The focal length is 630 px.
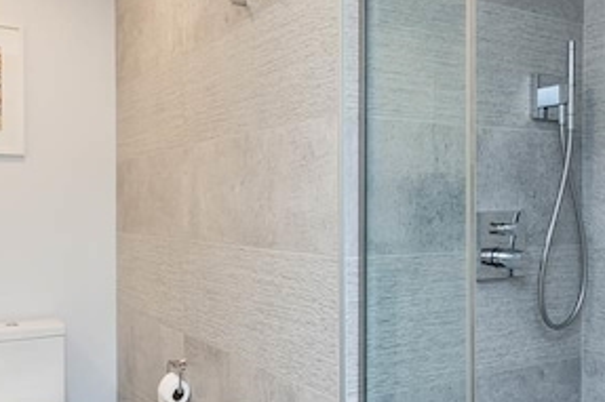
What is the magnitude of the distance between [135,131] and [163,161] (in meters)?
0.35

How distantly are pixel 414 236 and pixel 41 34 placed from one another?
6.76ft

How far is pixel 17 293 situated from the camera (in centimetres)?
267

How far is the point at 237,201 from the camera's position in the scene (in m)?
1.92

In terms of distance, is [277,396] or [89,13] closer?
[277,396]

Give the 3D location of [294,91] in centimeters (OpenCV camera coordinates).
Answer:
(-3, -28, 169)

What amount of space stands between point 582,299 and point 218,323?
1143 mm

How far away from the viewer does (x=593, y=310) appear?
2044mm

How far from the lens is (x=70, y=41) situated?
9.29 ft

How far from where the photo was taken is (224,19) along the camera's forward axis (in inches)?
79.5

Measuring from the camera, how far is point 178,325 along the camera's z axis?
229cm

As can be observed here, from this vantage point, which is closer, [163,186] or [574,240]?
[574,240]

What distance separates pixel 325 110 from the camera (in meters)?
1.57

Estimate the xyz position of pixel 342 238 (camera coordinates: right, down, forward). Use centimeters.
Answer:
(9, 9, 151)

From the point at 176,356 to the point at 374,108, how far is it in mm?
1268

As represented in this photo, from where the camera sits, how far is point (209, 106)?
210 cm

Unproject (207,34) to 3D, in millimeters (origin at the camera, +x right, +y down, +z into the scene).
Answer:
(-321, -547, 2119)

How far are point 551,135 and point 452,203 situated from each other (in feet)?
2.49

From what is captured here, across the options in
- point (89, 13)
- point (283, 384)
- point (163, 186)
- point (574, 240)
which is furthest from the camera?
point (89, 13)

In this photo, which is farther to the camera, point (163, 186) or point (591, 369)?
point (163, 186)

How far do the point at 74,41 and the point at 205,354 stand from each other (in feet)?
5.30

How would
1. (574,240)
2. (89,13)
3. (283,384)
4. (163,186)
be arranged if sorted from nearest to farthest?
1. (283,384)
2. (574,240)
3. (163,186)
4. (89,13)

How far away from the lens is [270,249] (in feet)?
5.79
